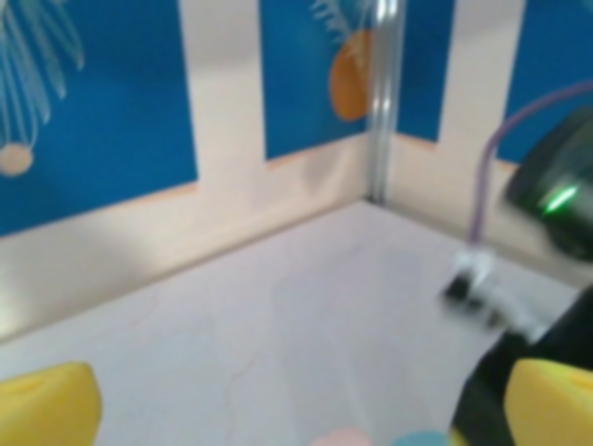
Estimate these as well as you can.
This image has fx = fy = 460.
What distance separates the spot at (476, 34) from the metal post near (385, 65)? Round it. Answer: 0.17 m
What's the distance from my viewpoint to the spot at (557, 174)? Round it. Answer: 0.22 m
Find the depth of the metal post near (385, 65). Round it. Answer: 0.84 m
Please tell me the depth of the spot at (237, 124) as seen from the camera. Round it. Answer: 0.69 m
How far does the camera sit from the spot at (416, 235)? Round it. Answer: 0.79 m
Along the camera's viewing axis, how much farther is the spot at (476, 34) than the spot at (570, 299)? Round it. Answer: 0.10 m
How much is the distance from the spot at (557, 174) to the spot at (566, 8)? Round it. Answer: 0.53 m
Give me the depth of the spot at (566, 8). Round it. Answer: 0.61 m
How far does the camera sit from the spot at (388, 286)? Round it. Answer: 0.65 m
